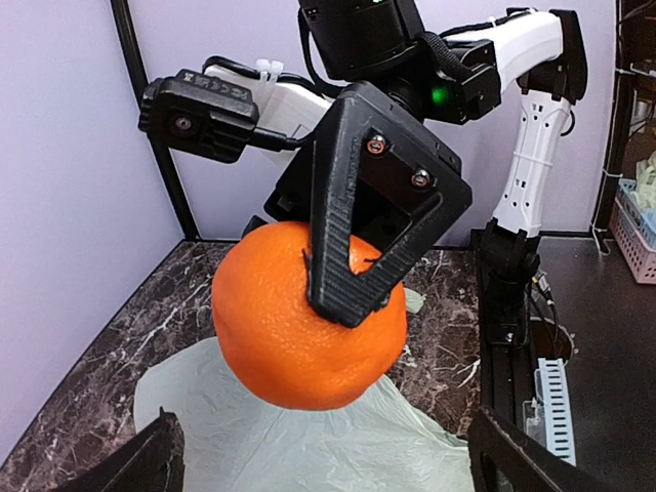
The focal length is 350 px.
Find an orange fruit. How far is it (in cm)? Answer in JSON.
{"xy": [297, 338], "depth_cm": 9.9}
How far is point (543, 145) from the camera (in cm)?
37.2
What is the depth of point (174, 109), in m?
0.135
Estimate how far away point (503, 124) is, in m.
0.567
